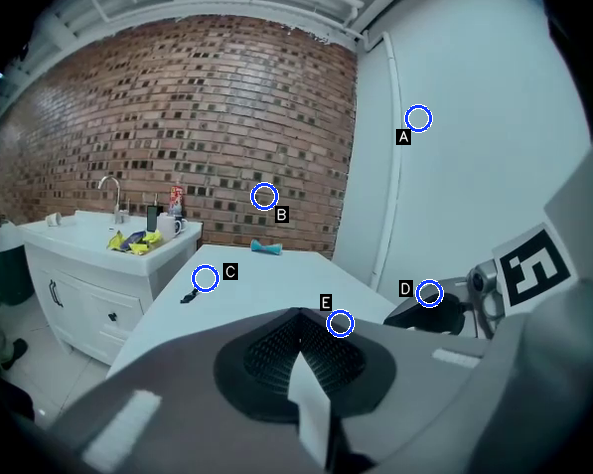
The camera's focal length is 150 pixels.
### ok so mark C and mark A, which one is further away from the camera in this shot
Farther: mark A

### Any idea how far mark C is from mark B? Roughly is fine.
The distance is about 56 cm.

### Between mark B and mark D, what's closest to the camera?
Mark D is in front.

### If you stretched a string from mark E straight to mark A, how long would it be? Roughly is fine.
Looks like 84 cm.

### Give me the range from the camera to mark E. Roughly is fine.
I'd estimate 8 cm.

